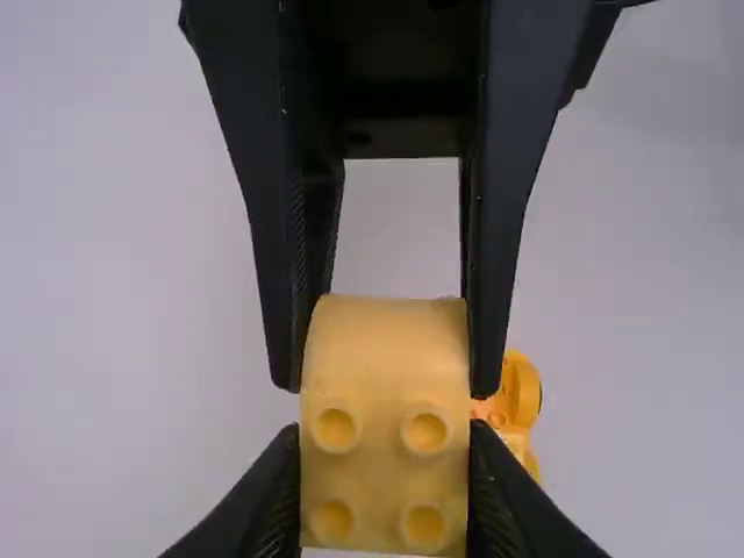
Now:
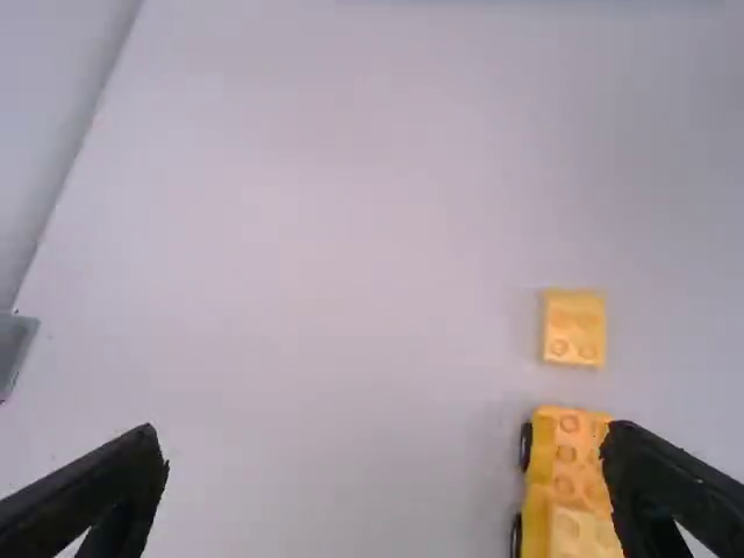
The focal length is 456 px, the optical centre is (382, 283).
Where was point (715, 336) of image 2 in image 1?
[594, 288]
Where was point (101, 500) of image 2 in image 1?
on the gripper
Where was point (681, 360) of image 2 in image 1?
[569, 309]
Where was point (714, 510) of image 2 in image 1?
on the gripper
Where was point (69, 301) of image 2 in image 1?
out of view
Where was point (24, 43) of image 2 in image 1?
out of view
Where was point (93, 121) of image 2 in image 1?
out of view
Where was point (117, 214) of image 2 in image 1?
out of view
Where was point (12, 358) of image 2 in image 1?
out of view
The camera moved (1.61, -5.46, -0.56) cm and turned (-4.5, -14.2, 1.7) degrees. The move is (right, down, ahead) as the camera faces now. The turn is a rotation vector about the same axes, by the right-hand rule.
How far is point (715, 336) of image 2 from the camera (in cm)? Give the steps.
Same point in image 1: (594, 288)
Lens distortion: small
With the camera's turn undone = (594, 288) rotated by (4.5, 14.2, -1.7) degrees = (754, 240)
Shift in y = 240 - 336 = -96 px
Pixels from centre = 240 - 283 = -43 px
Depth = (focal length * move down - pixels from centre * move ahead) / shift = (456 * (-5.46) - (-43) * (-0.56)) / (-96) = (-2489.76 - 24.08) / (-96) = -2513.84 / (-96) = 26.2 cm
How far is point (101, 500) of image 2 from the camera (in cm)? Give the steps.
Same point in image 1: it moves with the camera, so can't triangulate
Depth ≈ 7.5 cm
